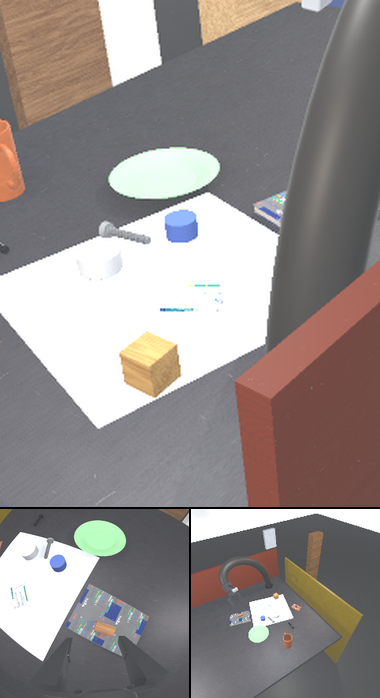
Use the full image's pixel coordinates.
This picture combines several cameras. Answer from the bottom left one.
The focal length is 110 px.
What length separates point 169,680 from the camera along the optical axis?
0.844 feet

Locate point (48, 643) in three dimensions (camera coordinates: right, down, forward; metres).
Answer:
(-0.118, 0.106, 0.265)

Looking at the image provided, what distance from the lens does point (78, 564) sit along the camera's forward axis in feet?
1.014

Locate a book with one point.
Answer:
(107,613)

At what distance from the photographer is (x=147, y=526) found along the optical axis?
14.23 inches

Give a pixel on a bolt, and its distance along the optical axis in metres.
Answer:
[49,542], 0.304 metres

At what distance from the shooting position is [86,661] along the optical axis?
0.861ft

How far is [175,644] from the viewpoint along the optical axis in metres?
0.280

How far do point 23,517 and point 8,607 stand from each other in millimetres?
437

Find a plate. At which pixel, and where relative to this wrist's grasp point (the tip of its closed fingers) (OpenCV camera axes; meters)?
(100, 538), offset (0.019, -0.259, 0.183)

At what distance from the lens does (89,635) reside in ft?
0.867

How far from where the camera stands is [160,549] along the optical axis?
341mm

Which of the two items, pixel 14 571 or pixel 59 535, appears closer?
pixel 14 571

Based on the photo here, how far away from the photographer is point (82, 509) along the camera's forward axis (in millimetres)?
363

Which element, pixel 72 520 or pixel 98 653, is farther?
pixel 72 520

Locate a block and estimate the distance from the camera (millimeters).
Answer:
[104, 628], 254 millimeters

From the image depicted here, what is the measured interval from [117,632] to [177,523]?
65.3cm

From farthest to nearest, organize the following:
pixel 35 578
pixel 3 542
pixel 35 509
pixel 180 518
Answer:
pixel 180 518
pixel 35 509
pixel 3 542
pixel 35 578

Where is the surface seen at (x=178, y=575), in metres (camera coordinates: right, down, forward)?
(0.306, -0.099, 0.325)

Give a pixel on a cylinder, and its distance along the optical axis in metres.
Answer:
[58, 563], 0.279 metres

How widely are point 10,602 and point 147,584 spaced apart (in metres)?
0.413

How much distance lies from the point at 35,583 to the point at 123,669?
34.1cm
